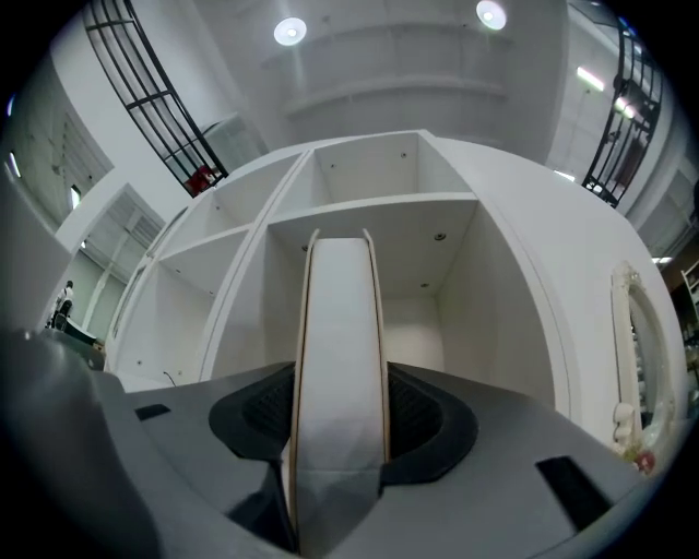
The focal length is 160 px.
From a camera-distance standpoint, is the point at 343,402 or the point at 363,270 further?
the point at 363,270

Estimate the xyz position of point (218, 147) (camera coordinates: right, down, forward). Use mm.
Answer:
(-2832, -2886, 2481)

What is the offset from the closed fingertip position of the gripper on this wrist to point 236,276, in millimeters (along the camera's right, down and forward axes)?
(-117, -56, 57)

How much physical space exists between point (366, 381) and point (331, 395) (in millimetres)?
19

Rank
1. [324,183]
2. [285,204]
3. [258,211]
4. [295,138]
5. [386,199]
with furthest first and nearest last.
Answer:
1. [295,138]
2. [258,211]
3. [324,183]
4. [285,204]
5. [386,199]

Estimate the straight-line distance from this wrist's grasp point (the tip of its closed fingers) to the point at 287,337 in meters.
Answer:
0.144

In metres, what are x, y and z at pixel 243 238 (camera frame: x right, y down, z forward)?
(-0.163, -0.063, 0.228)

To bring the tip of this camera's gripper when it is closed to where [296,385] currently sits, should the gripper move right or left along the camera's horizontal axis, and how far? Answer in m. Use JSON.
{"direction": "left", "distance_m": 0.019}

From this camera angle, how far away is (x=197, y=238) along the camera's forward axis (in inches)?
16.41

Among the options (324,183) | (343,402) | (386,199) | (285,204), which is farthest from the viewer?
(324,183)

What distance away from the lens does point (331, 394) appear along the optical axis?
0.071 meters

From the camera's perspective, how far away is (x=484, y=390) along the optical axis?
0.153ft

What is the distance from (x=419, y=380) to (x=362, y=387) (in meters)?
0.028

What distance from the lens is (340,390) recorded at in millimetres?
72

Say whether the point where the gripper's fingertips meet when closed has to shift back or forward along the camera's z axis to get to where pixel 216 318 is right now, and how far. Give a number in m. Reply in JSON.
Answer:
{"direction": "forward", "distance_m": 0.033}

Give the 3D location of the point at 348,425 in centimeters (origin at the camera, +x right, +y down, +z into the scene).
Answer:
(0.0, 7.1, 6.4)

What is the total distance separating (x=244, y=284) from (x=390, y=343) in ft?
0.898

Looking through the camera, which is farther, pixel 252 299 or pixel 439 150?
pixel 439 150

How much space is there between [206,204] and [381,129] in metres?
3.947

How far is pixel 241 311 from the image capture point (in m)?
0.155

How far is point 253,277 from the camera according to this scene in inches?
6.92

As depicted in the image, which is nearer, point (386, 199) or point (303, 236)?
point (386, 199)

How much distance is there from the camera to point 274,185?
45.7cm

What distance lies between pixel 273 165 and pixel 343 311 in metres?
0.514

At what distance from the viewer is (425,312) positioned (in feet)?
1.057

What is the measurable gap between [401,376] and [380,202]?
0.162 metres

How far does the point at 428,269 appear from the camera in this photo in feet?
0.830
